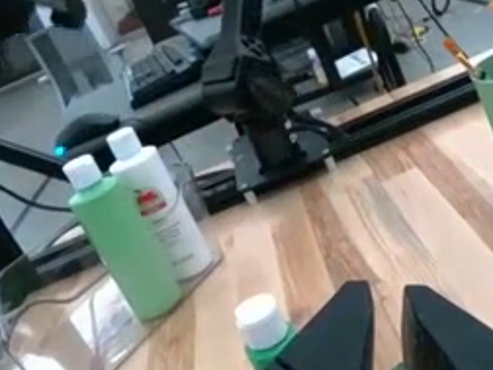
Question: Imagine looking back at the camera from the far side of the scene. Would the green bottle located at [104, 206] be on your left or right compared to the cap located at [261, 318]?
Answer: Right

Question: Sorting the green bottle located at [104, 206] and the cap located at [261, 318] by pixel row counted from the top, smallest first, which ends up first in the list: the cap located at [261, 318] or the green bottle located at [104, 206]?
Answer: The green bottle

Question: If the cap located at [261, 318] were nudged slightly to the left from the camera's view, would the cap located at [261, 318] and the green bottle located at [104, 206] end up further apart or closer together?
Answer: Closer together

